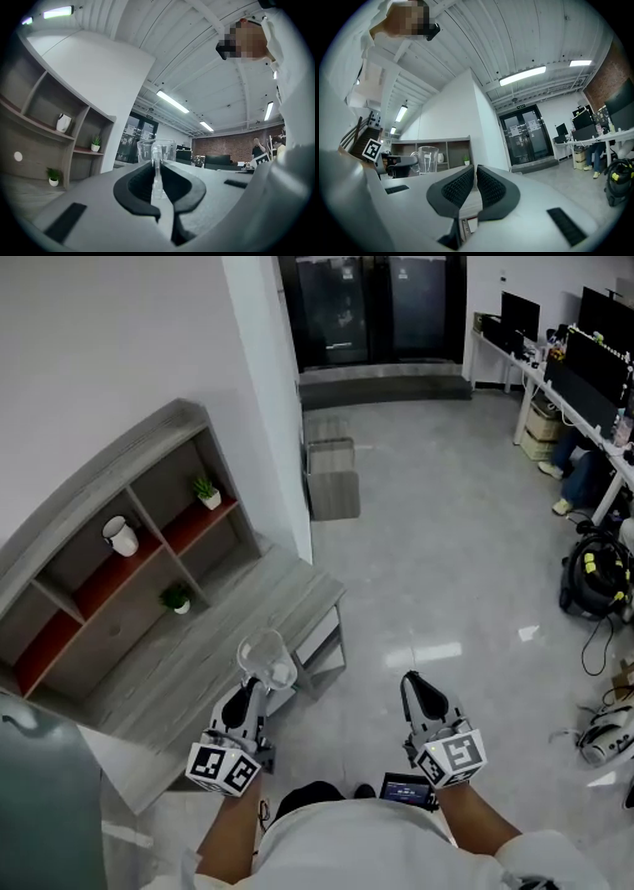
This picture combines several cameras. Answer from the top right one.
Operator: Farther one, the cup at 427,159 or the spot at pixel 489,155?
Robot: the spot at pixel 489,155
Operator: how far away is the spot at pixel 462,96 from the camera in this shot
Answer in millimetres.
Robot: 1252 mm
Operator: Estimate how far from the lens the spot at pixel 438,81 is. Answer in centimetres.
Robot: 157.6 cm
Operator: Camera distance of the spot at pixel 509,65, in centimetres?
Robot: 142.6 cm
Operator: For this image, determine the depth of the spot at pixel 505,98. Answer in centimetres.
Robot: 236.9 cm
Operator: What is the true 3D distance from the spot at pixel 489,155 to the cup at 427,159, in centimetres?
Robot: 76.7 cm
